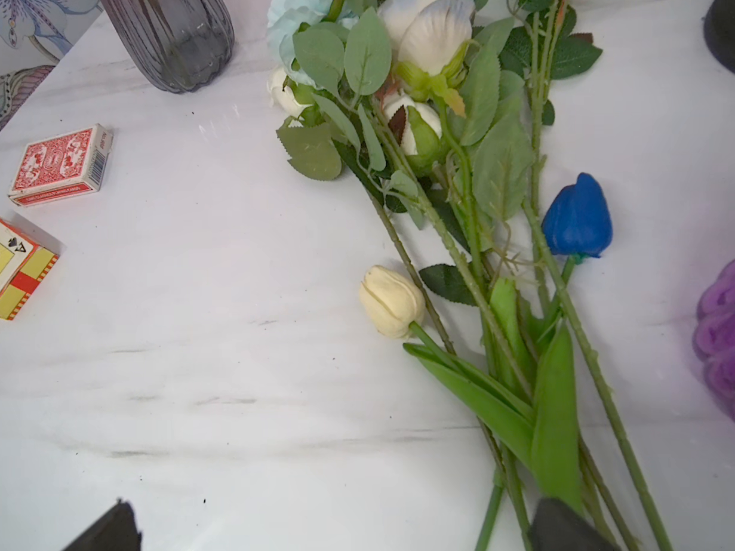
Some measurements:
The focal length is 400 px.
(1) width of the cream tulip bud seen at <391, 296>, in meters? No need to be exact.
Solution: 0.04 meters
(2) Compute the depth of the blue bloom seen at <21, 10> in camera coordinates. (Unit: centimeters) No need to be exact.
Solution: 50 centimeters
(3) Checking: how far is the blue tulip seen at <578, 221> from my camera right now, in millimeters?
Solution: 221 millimeters
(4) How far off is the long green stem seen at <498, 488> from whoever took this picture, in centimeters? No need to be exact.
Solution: 21 centimeters
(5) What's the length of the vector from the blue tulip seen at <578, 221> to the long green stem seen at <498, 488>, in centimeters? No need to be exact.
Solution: 14 centimeters
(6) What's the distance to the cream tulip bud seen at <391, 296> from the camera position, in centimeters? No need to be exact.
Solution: 23 centimeters
